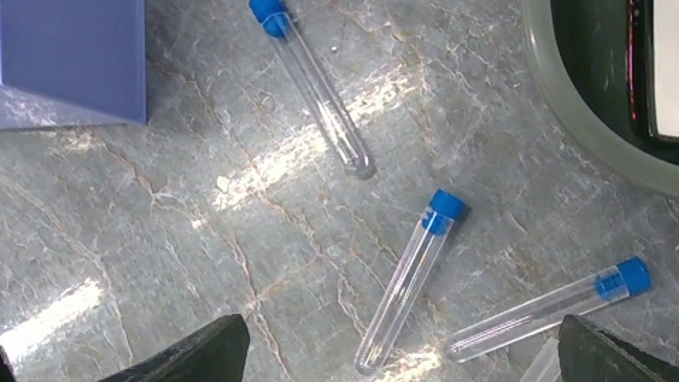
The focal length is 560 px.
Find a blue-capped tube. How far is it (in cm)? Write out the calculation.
Position in the image: (446, 209)
Edges: (361, 371), (452, 196)
Size in the image = √((452 − 361)² + (371 − 196)²) = 197 px
Actual size ≈ 8.6 cm
Distance from the camera = focal length × actual size ÷ size in the image = 560 × 8.6 ÷ 197 = 24.4 cm
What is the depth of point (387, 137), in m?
0.24
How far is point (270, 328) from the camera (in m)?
0.25
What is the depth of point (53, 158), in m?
0.27
